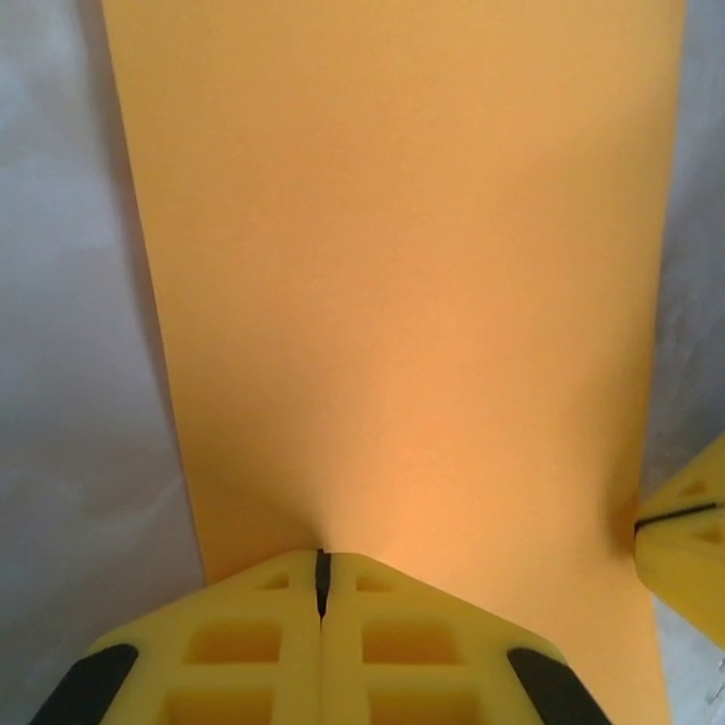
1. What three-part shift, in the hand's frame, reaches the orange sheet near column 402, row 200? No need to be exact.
right 0 in, up 2 in and forward 1 in
